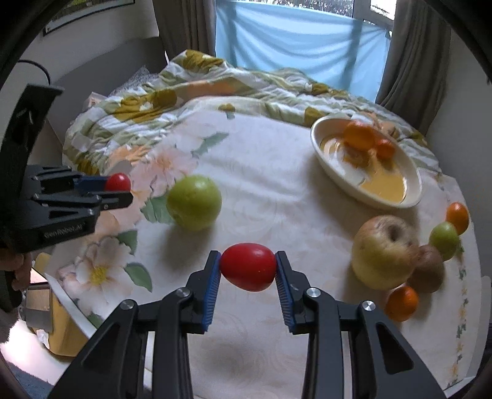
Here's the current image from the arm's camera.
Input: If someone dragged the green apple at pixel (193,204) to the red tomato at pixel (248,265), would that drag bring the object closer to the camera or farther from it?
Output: closer
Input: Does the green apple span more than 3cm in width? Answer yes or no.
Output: Yes.
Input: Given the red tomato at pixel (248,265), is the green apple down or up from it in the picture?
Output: up
